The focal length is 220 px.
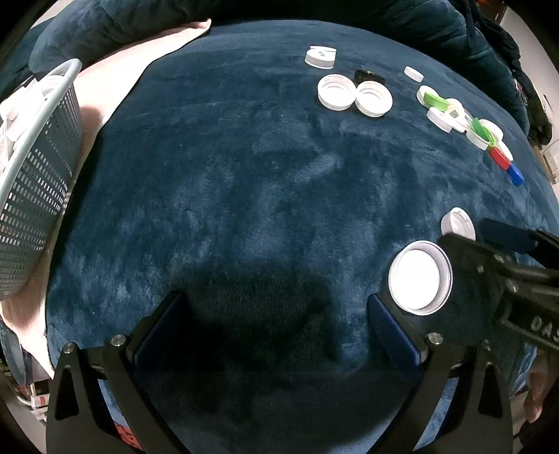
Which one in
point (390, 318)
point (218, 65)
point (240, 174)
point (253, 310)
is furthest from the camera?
point (218, 65)

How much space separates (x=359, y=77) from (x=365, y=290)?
0.636ft

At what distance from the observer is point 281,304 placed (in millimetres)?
103

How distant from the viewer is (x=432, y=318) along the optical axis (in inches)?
3.98

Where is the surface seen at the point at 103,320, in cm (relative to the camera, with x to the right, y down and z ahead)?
(-10.5, 5.3, 9.0)

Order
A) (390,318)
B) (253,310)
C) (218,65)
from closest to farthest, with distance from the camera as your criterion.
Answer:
1. (390,318)
2. (253,310)
3. (218,65)

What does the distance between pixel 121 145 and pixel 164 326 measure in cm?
15.0

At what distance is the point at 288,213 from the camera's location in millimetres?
120

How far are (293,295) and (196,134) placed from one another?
0.419ft

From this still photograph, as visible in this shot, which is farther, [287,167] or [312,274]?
[287,167]

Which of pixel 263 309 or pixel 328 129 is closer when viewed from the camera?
pixel 263 309

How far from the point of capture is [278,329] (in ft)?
0.324

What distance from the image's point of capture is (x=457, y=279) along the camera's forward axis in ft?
0.355

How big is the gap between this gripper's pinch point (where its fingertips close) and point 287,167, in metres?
0.076

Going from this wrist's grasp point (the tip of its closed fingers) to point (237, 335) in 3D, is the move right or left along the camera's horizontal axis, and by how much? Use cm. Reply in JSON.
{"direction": "left", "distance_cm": 2.0}

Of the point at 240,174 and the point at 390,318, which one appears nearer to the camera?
the point at 390,318

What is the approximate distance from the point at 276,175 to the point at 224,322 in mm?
89

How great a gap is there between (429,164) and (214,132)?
0.577ft

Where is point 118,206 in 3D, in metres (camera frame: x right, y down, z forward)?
(-0.107, -0.017, 0.115)

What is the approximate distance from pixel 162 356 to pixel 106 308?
0.189ft

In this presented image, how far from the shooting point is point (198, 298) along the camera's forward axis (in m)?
0.101

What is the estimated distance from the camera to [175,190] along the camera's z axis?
0.398ft

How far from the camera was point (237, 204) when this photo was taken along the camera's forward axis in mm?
120

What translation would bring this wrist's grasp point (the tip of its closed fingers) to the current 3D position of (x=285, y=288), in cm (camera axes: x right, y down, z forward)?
(0.4, -0.6, -2.4)

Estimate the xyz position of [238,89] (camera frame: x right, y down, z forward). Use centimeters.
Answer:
(-3.5, -12.7, 15.9)

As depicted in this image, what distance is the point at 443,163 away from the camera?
0.148 metres

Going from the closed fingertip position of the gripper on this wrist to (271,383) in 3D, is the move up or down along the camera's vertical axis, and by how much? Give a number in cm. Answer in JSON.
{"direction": "down", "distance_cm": 4.1}
